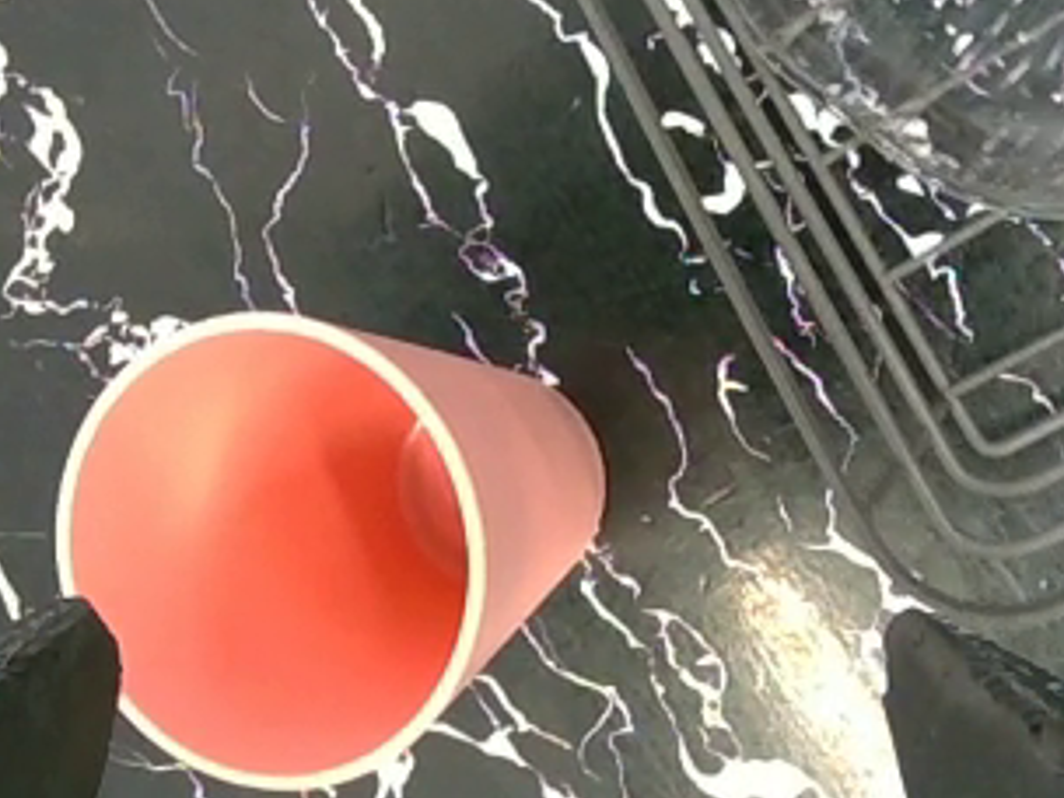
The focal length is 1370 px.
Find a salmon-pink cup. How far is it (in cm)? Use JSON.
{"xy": [316, 516], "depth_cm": 34.1}
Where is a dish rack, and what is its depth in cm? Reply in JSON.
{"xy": [1048, 414], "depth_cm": 32.0}
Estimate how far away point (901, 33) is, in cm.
32.3
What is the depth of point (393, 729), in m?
0.252
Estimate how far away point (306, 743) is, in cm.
26.2
